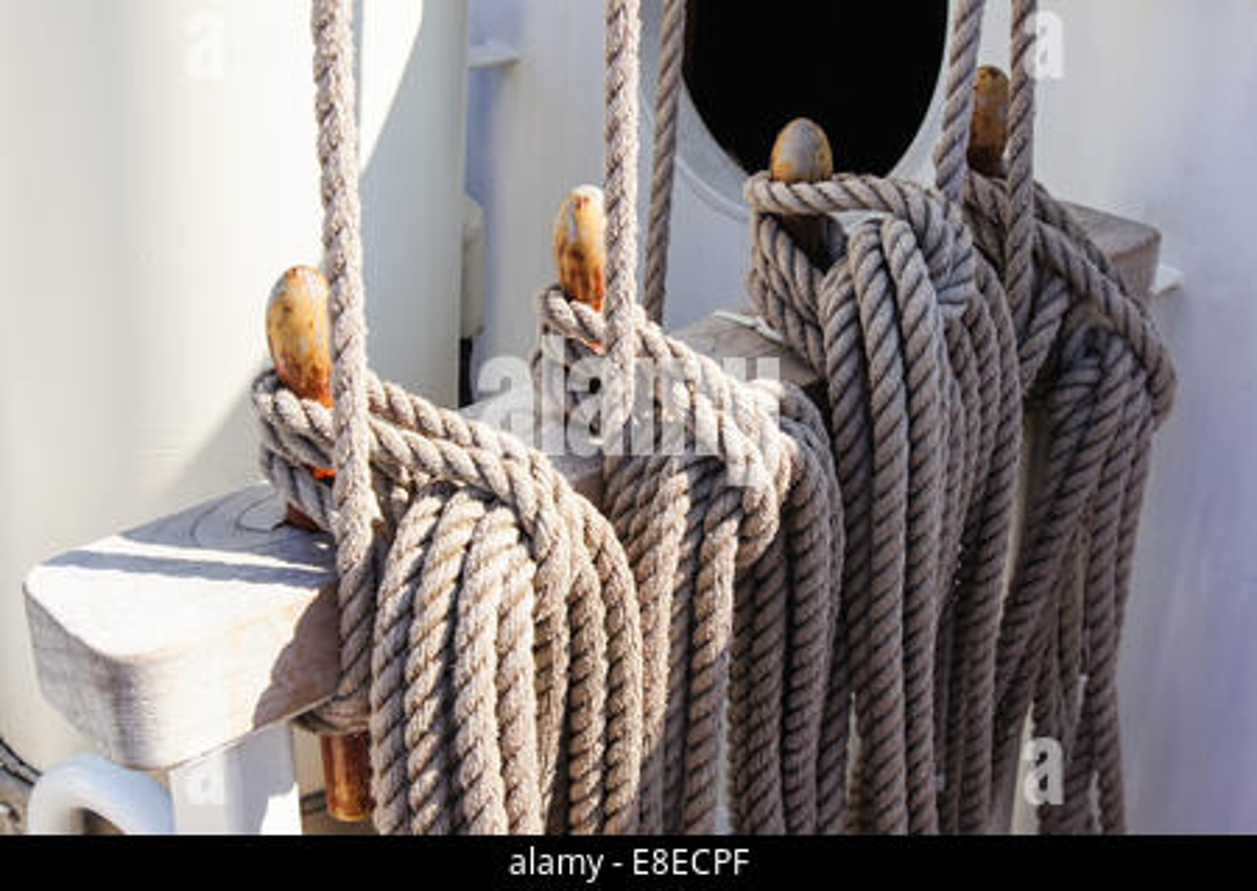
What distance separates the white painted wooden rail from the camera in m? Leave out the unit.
1.60
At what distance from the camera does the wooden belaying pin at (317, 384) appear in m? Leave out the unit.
1.66
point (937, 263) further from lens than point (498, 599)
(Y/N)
Y
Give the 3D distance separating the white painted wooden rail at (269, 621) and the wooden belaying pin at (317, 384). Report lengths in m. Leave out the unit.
0.18
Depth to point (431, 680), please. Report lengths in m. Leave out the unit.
1.61
